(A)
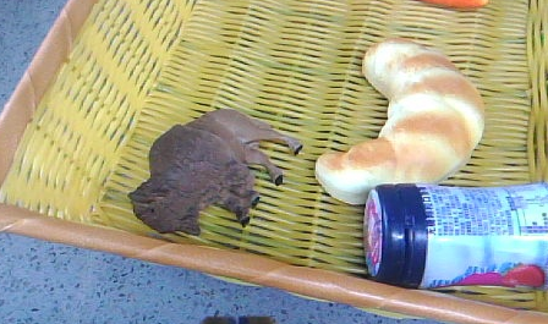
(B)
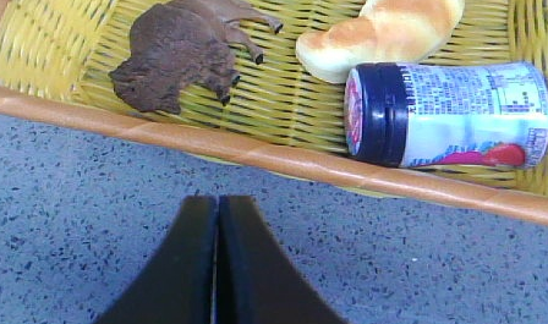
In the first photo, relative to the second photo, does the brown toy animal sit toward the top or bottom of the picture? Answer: bottom
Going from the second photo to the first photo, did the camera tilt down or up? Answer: up
